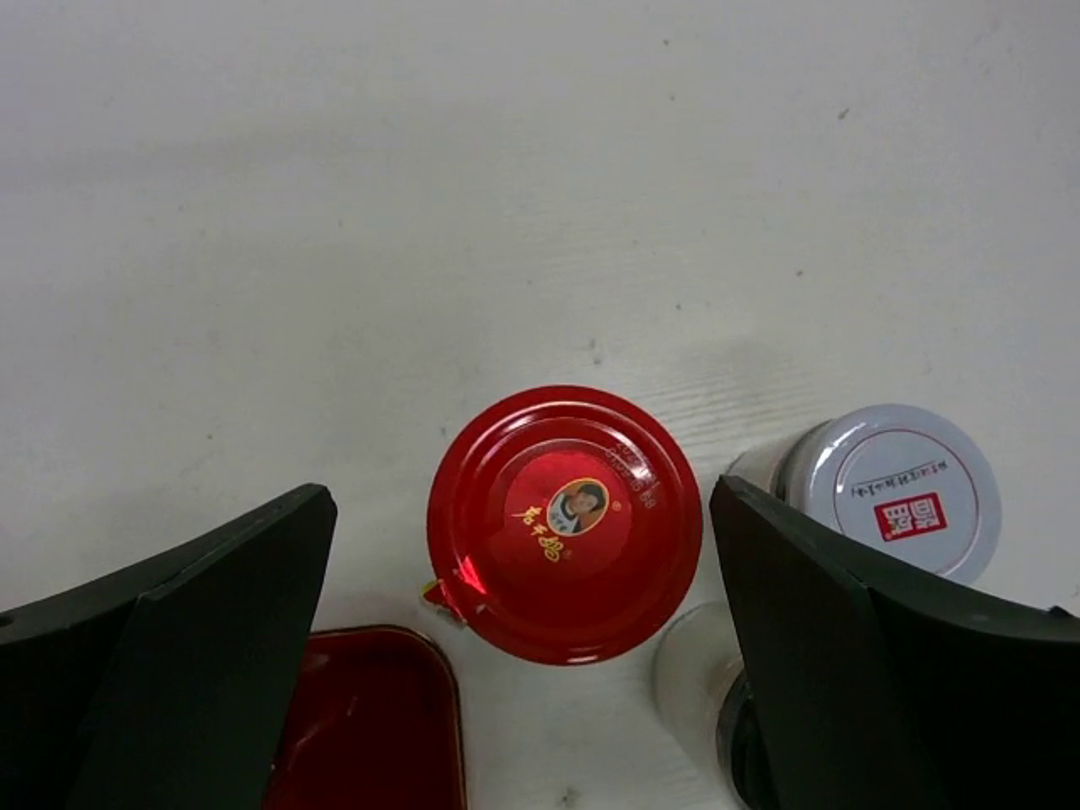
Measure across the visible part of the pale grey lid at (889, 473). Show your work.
Real span: about 6.2 cm
Opposite edges: (807, 437), (1000, 523)
Apparent span = sqrt((1000 - 807)^2 + (523 - 437)^2) = 211 px
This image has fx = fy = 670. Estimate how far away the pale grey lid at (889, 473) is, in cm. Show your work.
Depth = focal length * real span / apparent span = 670 * 6.2 / 211 = 19.7 cm
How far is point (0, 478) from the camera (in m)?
0.284
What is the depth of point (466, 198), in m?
0.315
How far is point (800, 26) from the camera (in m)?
0.340
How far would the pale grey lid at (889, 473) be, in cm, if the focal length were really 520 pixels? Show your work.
Depth = focal length * real span / apparent span = 520 * 6.2 / 211 = 15.3 cm
